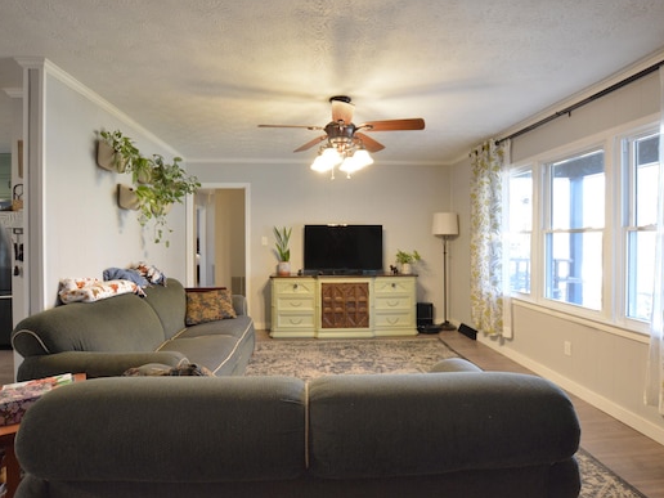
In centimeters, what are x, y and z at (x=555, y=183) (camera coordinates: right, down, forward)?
(206, -61, 342)

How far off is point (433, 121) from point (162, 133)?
2.73 metres

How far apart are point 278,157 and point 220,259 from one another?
2.37m

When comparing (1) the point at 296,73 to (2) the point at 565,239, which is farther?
(2) the point at 565,239

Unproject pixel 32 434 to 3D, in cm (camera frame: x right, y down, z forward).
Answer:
(-75, 46, 91)

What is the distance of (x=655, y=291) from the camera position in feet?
7.28

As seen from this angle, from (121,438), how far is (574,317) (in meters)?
3.27

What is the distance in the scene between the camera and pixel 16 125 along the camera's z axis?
8.30ft

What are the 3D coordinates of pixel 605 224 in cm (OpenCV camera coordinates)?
(200, -18, 273)

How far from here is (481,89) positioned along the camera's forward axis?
9.00ft

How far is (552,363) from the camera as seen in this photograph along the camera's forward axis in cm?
329

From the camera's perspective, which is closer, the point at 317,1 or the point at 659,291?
the point at 317,1

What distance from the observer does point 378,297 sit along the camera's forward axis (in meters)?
4.81

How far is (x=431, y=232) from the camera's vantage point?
5345 millimetres

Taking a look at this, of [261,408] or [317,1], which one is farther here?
[317,1]

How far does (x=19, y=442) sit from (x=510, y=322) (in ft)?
13.1

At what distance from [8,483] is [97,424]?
986 mm

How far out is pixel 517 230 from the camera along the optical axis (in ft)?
13.0

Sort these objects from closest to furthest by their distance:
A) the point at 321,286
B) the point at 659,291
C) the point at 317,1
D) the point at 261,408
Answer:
the point at 261,408 → the point at 317,1 → the point at 659,291 → the point at 321,286

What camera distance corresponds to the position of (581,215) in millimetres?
3076

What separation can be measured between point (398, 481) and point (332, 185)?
4410mm

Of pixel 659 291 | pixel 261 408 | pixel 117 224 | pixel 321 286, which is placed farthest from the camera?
pixel 321 286

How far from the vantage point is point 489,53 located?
2.20 meters
